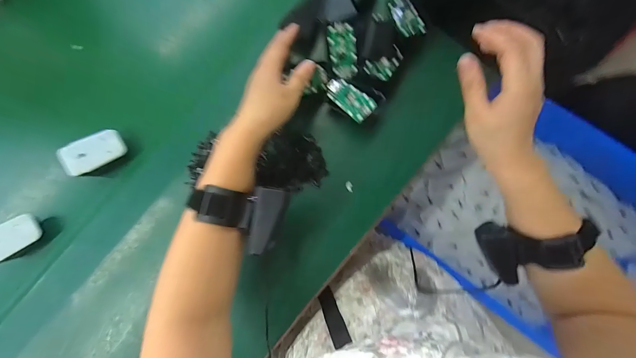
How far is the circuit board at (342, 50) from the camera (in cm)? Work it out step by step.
Edge pixels: (341, 21), (343, 79)
Physical span ≈ 7.5 cm
Span in pixels = √((343 - 341)² + (79 - 21)²) = 58 px
Focal length ≈ 270 px
Distance = focal length · physical span / span in pixels = 270 · 7.5 / 58 = 34.9 cm
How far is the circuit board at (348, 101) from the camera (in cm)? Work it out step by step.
Edge pixels: (328, 81), (370, 115)
Physical span ≈ 6.8 cm
Span in pixels = √((370 - 328)² + (115 - 81)²) = 54 px
Distance = focal length · physical span / span in pixels = 270 · 6.8 / 54 = 34.0 cm
